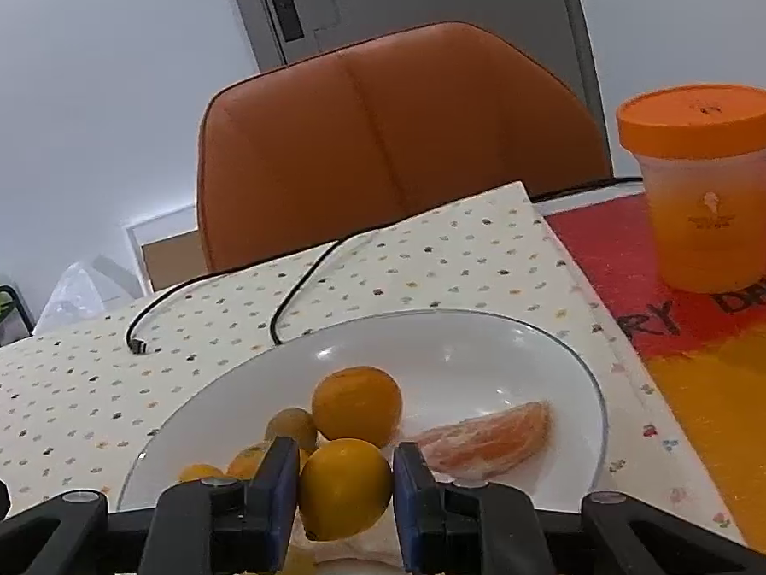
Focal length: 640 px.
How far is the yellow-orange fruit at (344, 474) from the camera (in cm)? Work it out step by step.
Real span ≈ 2.0 cm
Opposite edges: (344, 439), (344, 538)
Span in pixels = 538 - 439 = 99 px
Distance from the camera = focal length * real span / span in pixels = 640 * 2.0 / 99 = 12.9 cm
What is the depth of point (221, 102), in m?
0.678
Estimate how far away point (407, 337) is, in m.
0.328
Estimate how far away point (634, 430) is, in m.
0.250
